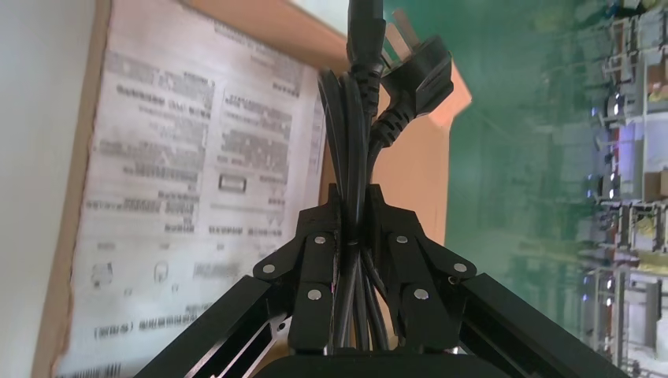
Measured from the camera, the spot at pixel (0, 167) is 146 millimeters away.
